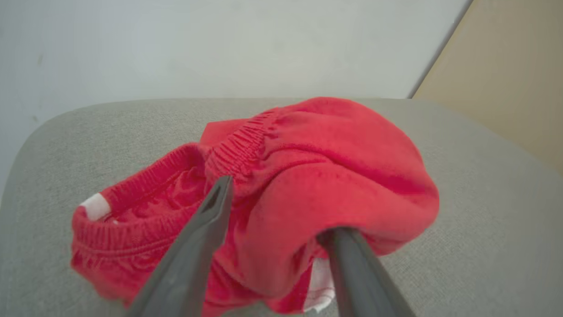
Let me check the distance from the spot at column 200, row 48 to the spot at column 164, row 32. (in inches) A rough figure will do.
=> roughly 2 inches
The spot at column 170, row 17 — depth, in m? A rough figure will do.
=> The depth is 0.34 meters.
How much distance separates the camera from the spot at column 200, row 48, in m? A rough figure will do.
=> It's about 0.39 meters away.
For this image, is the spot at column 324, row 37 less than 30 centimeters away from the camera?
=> no
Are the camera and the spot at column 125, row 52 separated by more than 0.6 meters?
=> no
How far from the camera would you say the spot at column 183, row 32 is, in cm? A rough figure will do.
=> 37 centimeters.
